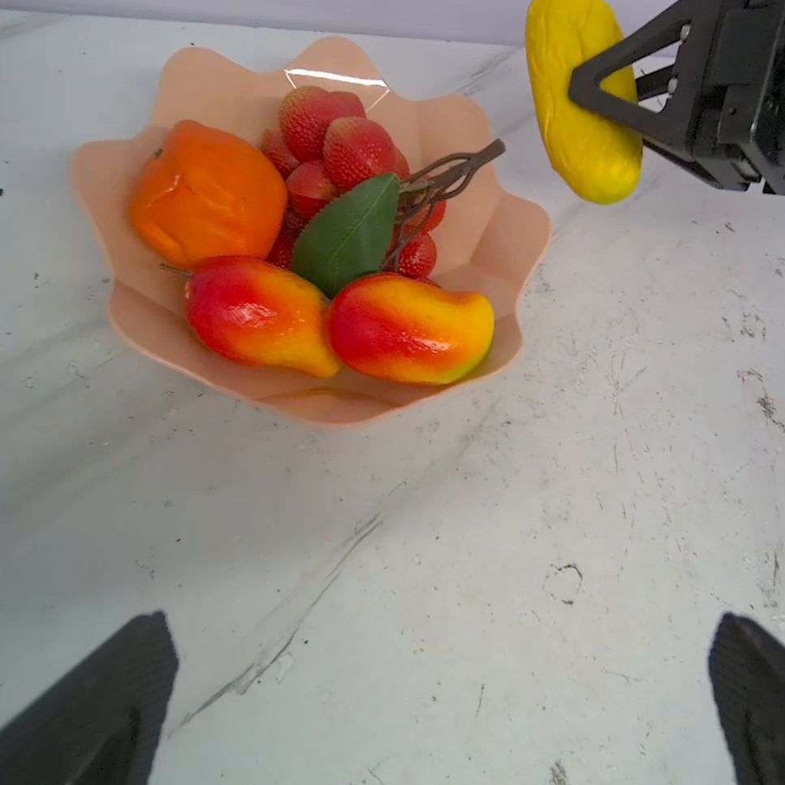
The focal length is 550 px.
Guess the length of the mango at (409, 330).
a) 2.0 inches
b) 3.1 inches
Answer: b
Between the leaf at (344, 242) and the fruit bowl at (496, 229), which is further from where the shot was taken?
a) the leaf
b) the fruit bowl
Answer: b
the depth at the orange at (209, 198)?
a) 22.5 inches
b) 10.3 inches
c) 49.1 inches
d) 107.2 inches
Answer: b
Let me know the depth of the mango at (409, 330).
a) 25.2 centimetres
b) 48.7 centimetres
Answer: a
